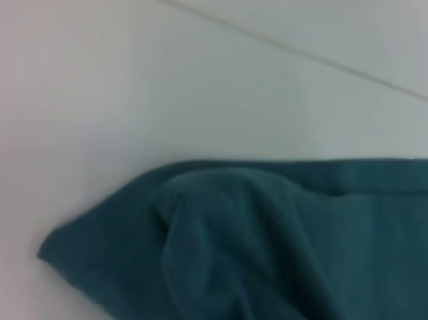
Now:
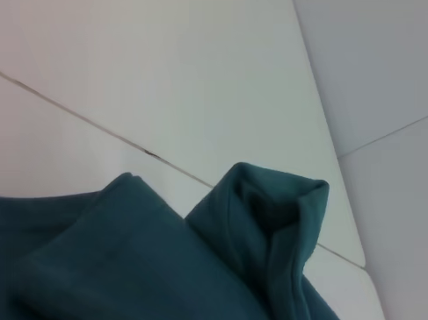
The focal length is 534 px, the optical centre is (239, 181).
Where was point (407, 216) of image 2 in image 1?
out of view
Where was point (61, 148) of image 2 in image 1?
[415, 127]
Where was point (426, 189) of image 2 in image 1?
out of view
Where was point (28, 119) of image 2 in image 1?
[391, 109]
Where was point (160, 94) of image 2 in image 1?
out of view
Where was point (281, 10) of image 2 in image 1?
out of view
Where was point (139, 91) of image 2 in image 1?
out of view
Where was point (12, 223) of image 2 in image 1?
[409, 190]
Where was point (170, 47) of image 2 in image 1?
out of view
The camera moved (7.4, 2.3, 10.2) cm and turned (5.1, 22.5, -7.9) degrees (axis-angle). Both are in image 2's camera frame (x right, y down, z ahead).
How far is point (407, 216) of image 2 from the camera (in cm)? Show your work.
Match in image 1: out of view, so can't triangulate
Estimated depth ≈ 76.5 cm
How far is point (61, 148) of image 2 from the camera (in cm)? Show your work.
Match in image 1: (415, 127)
Lens distortion: small
With the camera's turn undone = (415, 127) rotated by (-5.1, -22.5, 7.9) degrees = (202, 186)
Shift in x = 202 - 61 = 141 px
Pixels from centre = 202 - 239 = -37 px
Depth = (focal length × move right - pixels from centre × move ahead) / shift = (534 × 7.4 - (-37) × 10.2) / 141 = (3951.6 - (-377.4)) / 141 = 4329 / 141 = 30.7 cm
